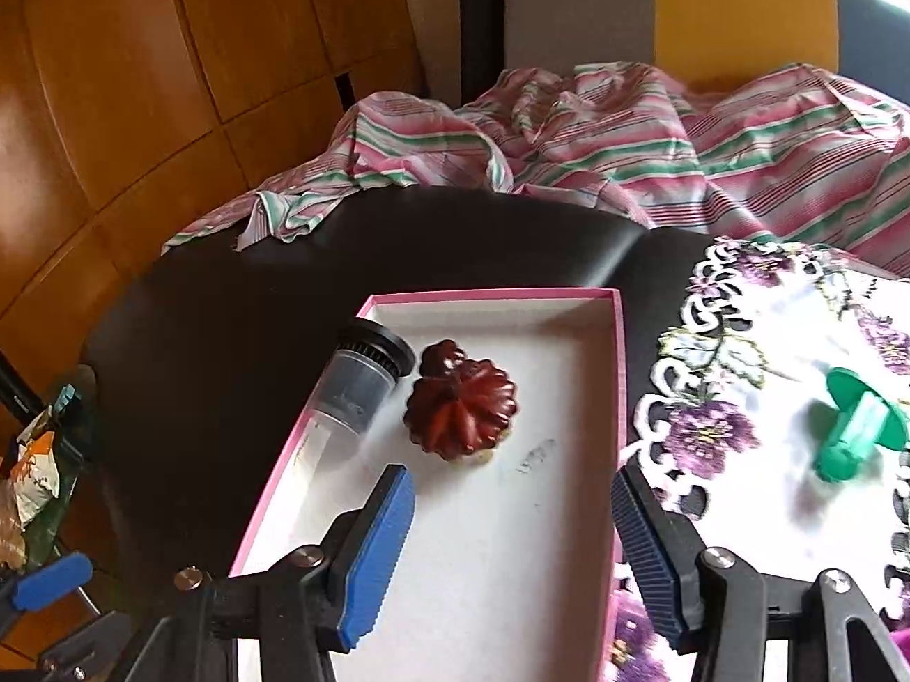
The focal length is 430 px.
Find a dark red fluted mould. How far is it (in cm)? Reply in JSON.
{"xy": [463, 415], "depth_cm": 22.0}
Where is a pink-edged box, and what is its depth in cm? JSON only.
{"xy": [619, 428], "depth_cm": 20.6}
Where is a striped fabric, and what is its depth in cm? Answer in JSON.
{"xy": [660, 164], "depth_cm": 50.3}
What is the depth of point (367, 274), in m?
0.415
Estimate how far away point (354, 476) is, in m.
0.245
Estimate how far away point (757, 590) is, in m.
0.061
